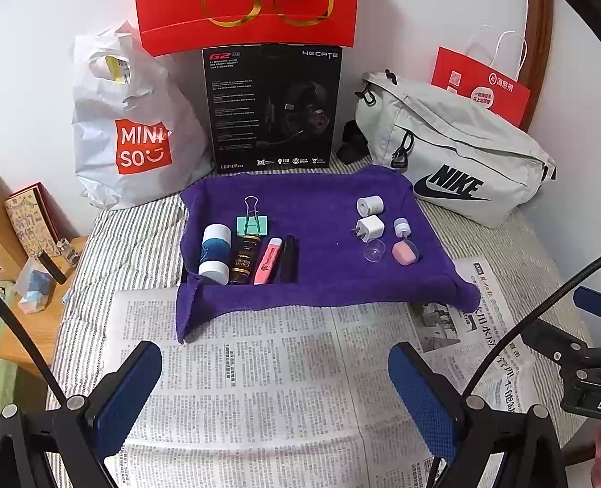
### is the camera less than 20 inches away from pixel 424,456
Yes.

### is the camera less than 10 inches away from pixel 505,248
No.

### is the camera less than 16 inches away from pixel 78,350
Yes.

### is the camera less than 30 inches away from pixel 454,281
Yes.

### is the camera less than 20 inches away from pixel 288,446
Yes.

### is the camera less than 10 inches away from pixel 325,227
No.

